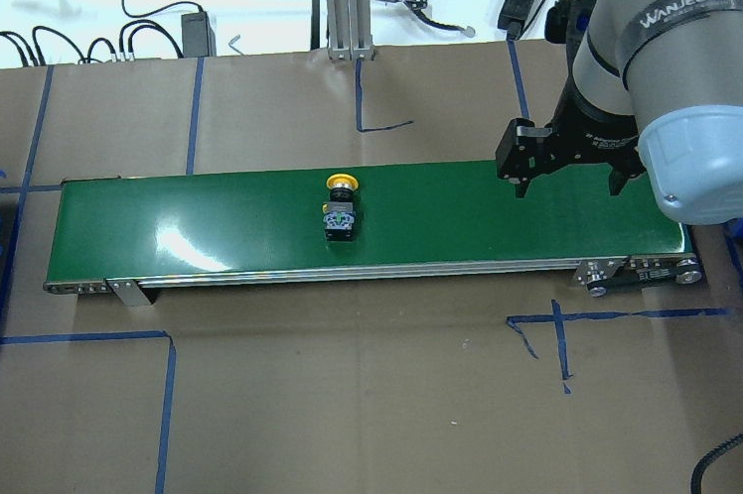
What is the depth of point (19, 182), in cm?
100.6
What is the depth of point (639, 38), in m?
0.408
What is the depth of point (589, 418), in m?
0.824
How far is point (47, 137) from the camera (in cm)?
104.3
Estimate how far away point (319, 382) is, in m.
0.860
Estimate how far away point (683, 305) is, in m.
0.871
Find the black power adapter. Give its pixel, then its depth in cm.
(199, 37), 120.9 cm
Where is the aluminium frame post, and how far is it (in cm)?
(350, 40), 103.8 cm
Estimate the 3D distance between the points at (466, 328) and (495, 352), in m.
0.047
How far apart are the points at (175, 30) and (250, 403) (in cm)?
73.7
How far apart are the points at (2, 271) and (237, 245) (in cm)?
34.5
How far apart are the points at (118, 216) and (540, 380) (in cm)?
57.3
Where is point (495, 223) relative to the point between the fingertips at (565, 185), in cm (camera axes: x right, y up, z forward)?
-3.4, -0.9, 17.2
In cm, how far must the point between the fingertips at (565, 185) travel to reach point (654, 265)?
22.2
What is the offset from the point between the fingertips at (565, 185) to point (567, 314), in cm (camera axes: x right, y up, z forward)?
6.1, -12.2, 18.7
